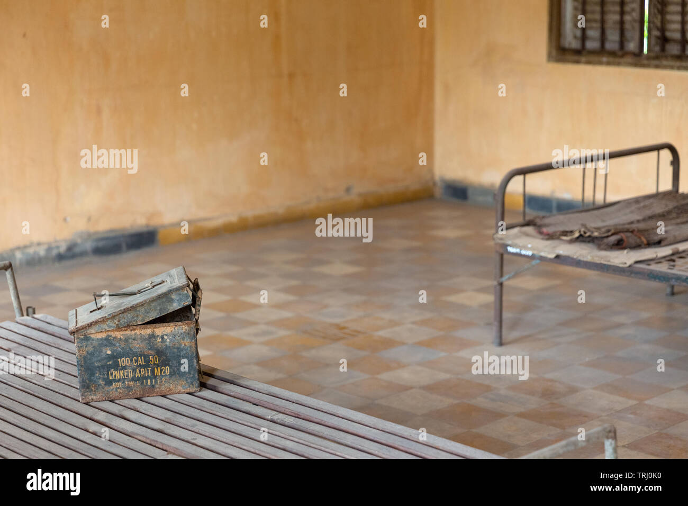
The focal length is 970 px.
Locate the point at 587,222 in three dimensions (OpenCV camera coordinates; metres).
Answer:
(1.53, -0.19, 6.11)

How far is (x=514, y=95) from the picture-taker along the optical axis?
972cm

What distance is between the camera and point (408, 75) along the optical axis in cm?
1010

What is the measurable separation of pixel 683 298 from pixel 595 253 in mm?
1766

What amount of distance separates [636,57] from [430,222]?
2.41 m

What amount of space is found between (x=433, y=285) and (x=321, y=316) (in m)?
1.07

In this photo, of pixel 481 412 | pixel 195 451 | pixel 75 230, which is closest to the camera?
pixel 195 451

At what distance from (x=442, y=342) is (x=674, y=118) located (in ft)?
12.5

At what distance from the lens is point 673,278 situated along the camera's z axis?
5.17m

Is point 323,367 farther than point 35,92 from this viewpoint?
No

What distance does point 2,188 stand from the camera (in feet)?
25.2

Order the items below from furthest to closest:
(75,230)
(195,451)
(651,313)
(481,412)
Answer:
(75,230) → (651,313) → (481,412) → (195,451)

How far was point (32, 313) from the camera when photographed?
5.05m

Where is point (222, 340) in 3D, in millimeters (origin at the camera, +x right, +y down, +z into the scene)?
(-772, 557, 6195)

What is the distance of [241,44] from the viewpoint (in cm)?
878

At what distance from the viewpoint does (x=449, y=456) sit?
10.6 feet

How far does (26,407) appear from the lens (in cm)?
382

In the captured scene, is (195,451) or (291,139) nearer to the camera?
(195,451)

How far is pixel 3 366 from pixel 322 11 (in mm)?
5865

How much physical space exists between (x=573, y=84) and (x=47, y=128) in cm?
481

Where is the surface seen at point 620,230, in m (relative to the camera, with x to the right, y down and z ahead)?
(1.62, -0.13, 5.70)

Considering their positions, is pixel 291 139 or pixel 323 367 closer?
pixel 323 367

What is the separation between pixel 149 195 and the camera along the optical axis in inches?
334
